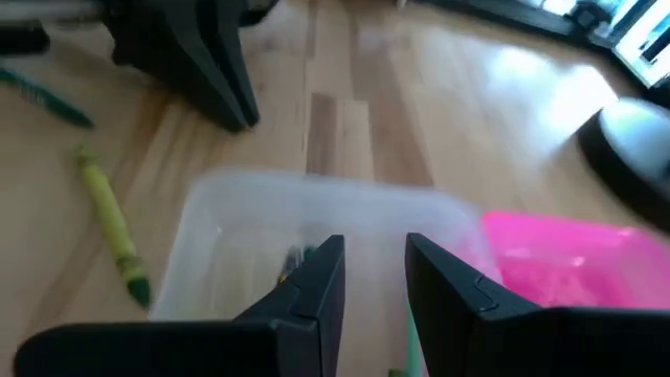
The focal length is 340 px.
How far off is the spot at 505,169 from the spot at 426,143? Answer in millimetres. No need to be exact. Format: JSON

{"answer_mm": 64}

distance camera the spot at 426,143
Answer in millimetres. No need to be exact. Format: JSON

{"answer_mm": 250}

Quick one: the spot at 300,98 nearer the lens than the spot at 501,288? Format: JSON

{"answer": false}

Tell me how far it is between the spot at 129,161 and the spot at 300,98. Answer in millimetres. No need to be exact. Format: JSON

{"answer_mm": 118}

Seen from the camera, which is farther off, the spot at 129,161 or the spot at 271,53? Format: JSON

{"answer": "spot at 271,53"}

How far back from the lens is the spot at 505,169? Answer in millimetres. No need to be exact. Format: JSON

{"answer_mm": 257}

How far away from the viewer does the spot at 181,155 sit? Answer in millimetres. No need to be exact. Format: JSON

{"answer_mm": 186}

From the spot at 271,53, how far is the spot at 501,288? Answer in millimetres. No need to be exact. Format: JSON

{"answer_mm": 252}

